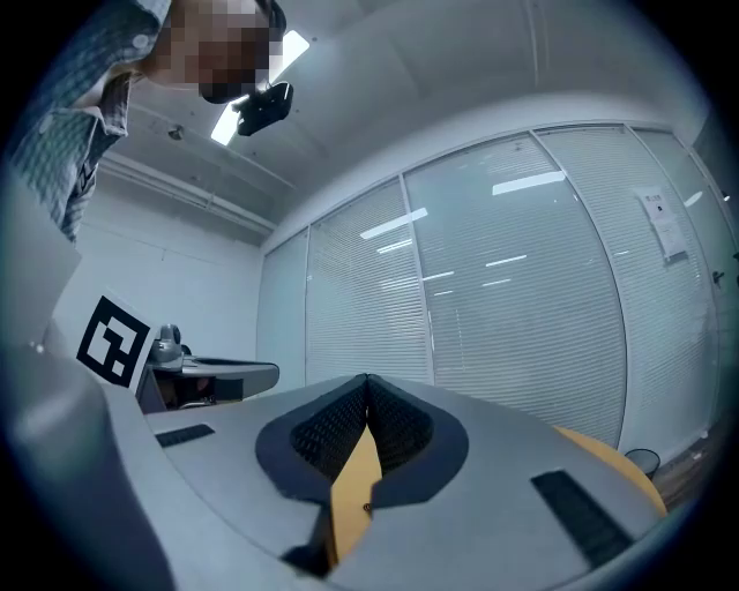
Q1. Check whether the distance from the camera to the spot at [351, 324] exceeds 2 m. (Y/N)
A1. N.

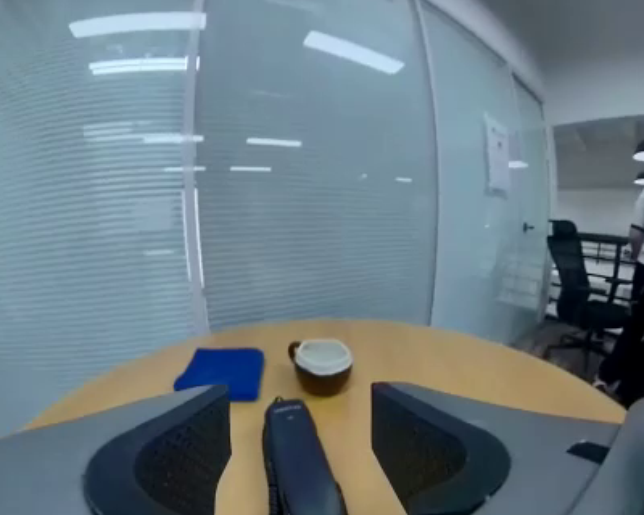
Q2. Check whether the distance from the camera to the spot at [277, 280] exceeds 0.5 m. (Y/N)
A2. Y.

